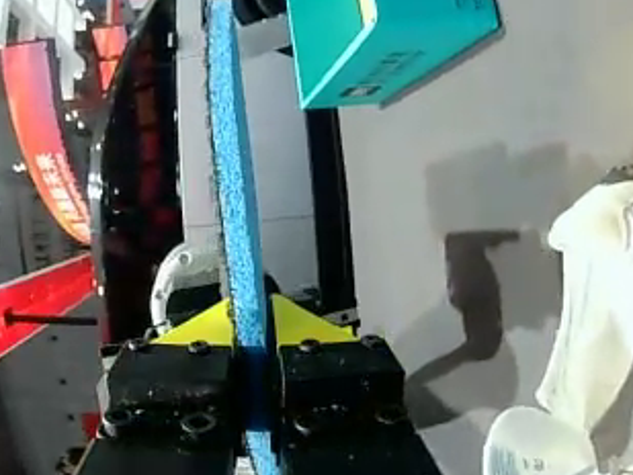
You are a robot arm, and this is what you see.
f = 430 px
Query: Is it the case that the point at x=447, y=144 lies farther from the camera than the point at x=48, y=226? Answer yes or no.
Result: No
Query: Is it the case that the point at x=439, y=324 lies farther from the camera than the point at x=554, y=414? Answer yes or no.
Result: Yes
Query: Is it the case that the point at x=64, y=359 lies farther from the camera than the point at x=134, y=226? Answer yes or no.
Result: Yes
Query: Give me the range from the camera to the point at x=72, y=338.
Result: Roughly 6.03 meters
